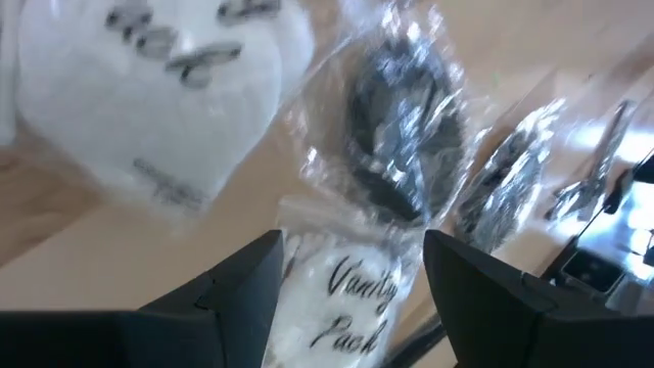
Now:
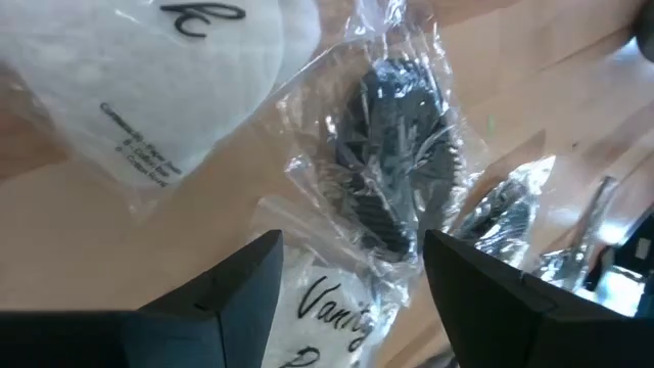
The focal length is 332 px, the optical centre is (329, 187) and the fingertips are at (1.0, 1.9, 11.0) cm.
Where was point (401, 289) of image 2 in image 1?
[418, 253]
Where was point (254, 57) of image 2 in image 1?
[256, 85]
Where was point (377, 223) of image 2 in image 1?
[390, 201]
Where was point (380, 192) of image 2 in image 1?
[388, 176]
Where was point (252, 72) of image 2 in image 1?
[256, 98]
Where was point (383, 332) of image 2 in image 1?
[406, 290]
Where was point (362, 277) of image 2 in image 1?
[382, 248]
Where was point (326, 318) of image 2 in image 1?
[353, 290]
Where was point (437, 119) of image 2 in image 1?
[439, 91]
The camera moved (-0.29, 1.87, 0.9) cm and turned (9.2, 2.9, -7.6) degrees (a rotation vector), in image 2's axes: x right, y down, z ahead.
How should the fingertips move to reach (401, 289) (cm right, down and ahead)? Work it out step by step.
In image 1: (418, 253)
Lens distortion: small
With the camera's turn undone = (418, 253) rotated by (-9.2, -2.9, 7.6) degrees = (391, 320)
Parallax in y = 320 - 289 = 31 px
Pixels from centre = 320 - 187 = 133 px
Depth = (focal length * move down - pixels from centre * move ahead) / parallax = (332 * 1.87 - 133 * 0.9) / 31 = (620.84 - 119.7) / 31 = 501.14 / 31 = 16.2 cm
Right of the camera = (x - centre x) * depth / focal length = (401 - 329) * 16.2 / 332 = 3.5 cm
Down from the camera = (y - centre y) * depth / focal length = (289 - 187) * 16.2 / 332 = 5.0 cm
Offset = (right, down, depth) - fingertips = (3.5, 5.0, 16.2) - (1.0, 1.9, 11.0) = (2.5, 3.1, 5.2) cm
Between the fingers? no
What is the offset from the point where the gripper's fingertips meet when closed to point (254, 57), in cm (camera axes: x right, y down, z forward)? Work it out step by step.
In image 1: (256, 85)
Lens distortion: small
With the camera's turn undone = (256, 85) rotated by (-9.2, -2.9, 7.6) degrees = (252, 131)
Parallax in y = 131 - 57 = 74 px
Pixels from centre = 131 - 187 = -56 px
Depth = (focal length * move down - pixels from centre * move ahead) / parallax = (332 * 1.87 - (-56) * 0.9) / 74 = (620.84 - (-50.4)) / 74 = 671.24 / 74 = 9.1 cm
Right of the camera = (x - centre x) * depth / focal length = (254 - 329) * 9.1 / 332 = -2.1 cm
Down from the camera = (y - centre y) * depth / focal length = (57 - 187) * 9.1 / 332 = -3.6 cm
Offset = (right, down, depth) - fingertips = (-2.1, -3.6, 9.1) - (1.0, 1.9, 11.0) = (-3.1, -5.5, -1.9) cm
Between the fingers? no
